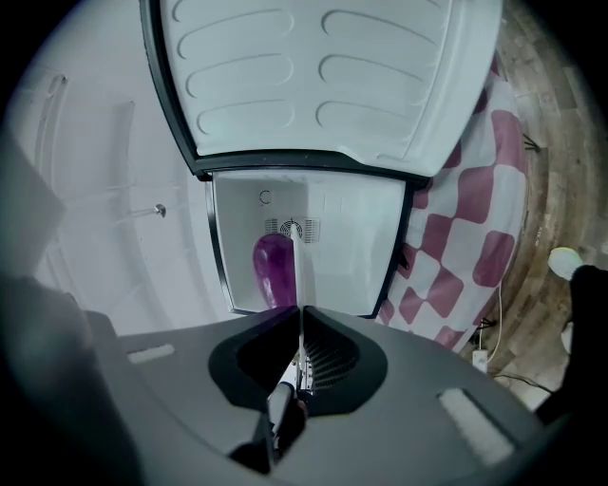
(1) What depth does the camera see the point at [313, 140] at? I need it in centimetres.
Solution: 18.7 cm
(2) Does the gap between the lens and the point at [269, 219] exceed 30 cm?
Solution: Yes
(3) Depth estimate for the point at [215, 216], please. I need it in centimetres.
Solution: 30.2 cm
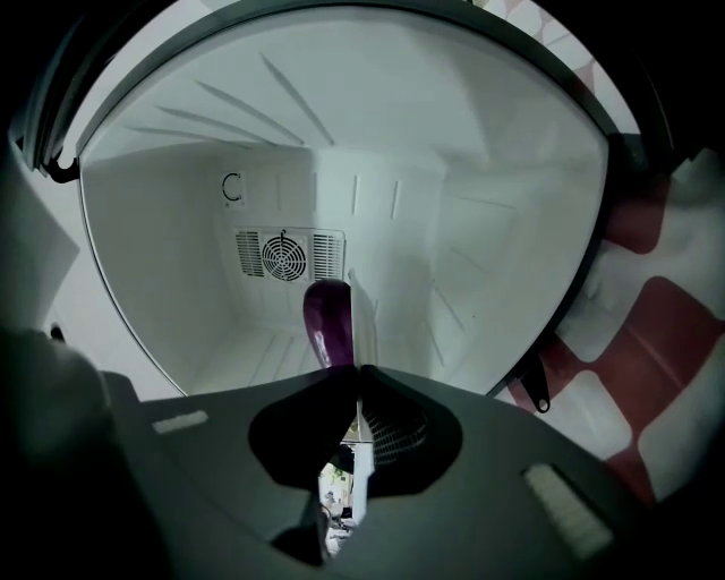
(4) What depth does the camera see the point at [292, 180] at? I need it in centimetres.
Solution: 21.8 cm
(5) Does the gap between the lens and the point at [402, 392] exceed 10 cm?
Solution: No
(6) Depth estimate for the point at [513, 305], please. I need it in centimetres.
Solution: 12.1 cm
